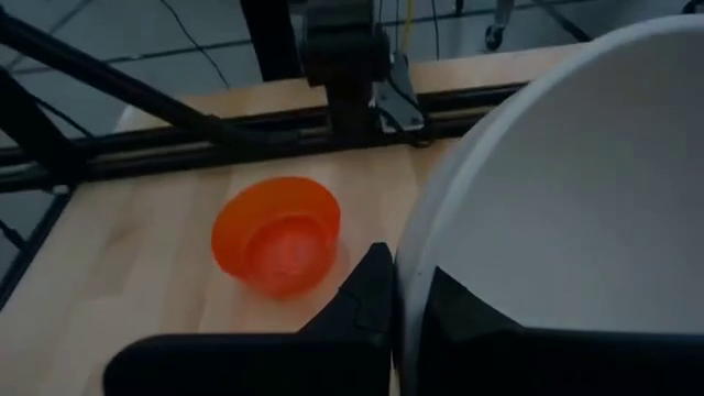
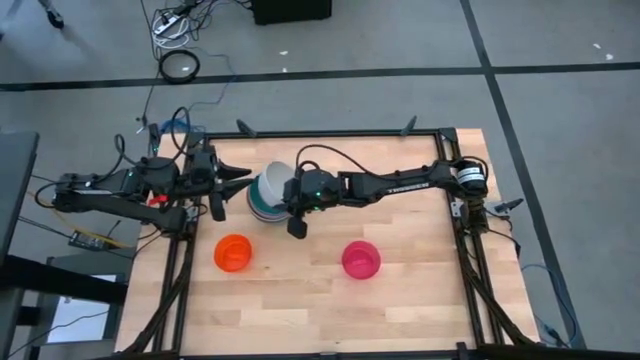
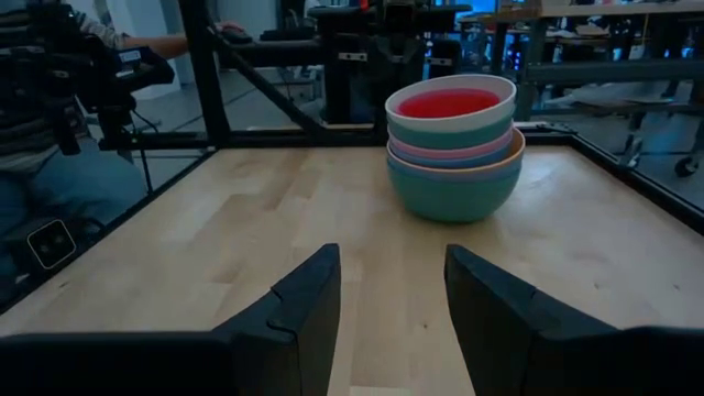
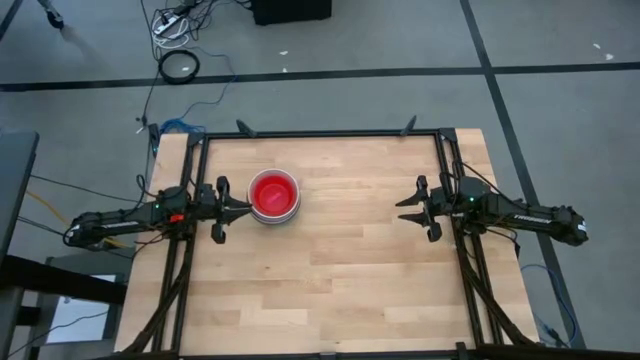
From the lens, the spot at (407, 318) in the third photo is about 31.7 cm away.
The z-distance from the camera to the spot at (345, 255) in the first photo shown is 35.6 cm.
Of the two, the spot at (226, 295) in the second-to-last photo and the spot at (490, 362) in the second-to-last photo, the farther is the spot at (226, 295) in the second-to-last photo.
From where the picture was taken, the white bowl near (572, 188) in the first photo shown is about 12.6 cm away.
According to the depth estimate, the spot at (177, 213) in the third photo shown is 51.8 cm from the camera.
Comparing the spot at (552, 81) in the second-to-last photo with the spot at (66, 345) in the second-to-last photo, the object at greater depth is the spot at (552, 81) in the second-to-last photo.
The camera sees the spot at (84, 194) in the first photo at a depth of 46.2 cm.
